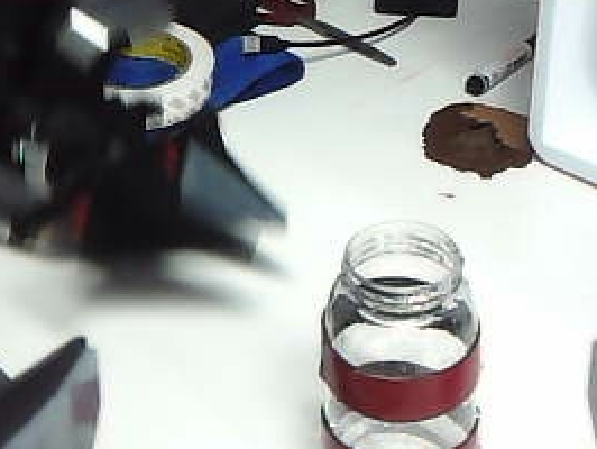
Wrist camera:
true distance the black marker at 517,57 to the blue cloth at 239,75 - 8.9 inches
